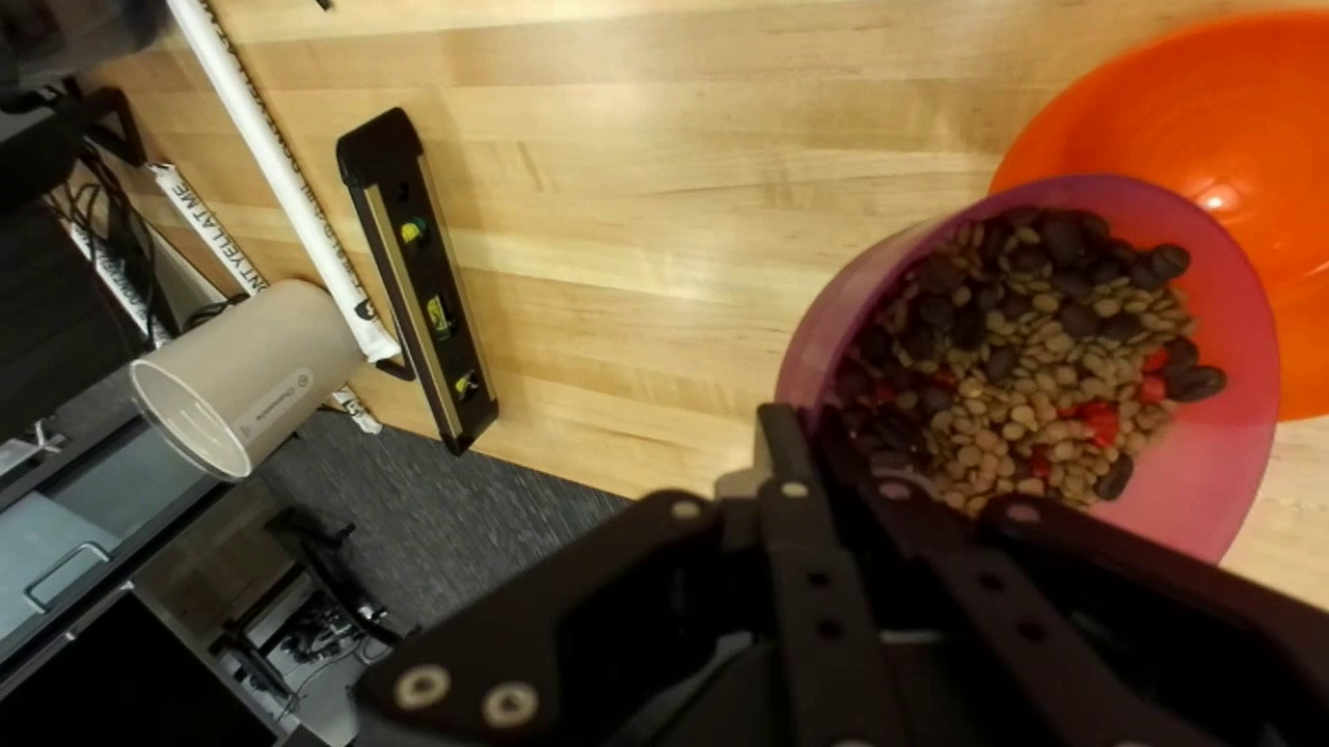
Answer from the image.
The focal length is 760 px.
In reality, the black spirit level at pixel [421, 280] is 4.3 centimetres wide.
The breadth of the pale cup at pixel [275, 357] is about 9.2 centimetres.
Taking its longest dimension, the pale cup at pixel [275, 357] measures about 14.2 centimetres.
